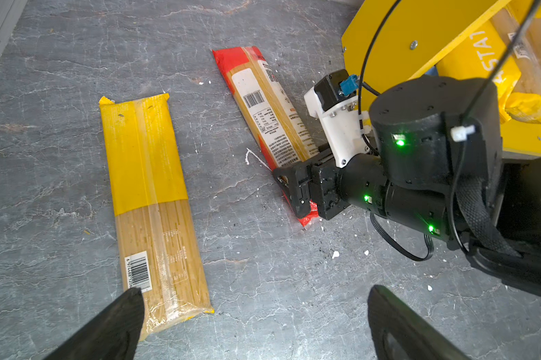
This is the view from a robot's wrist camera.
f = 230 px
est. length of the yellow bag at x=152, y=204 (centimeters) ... 26.0
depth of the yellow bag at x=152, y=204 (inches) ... 10.7
